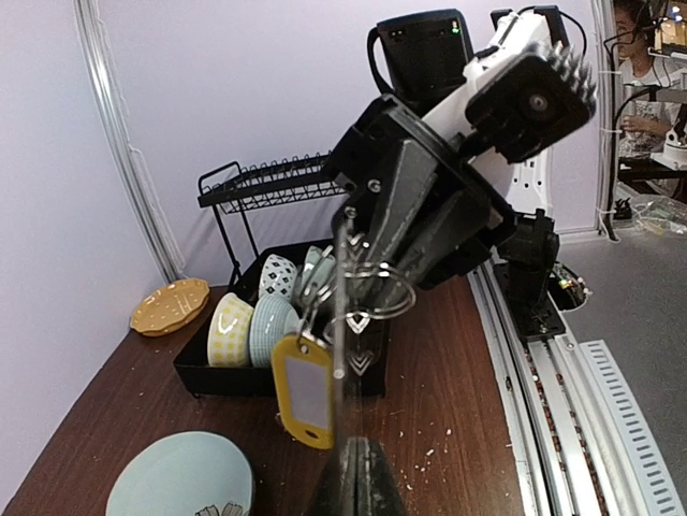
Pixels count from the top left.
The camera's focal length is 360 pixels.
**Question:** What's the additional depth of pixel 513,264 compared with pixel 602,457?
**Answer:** approximately 21.3 cm

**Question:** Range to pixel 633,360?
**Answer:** approximately 36.1 cm

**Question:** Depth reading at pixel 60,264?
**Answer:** approximately 51.9 cm

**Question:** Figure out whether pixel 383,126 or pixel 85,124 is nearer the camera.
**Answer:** pixel 383,126

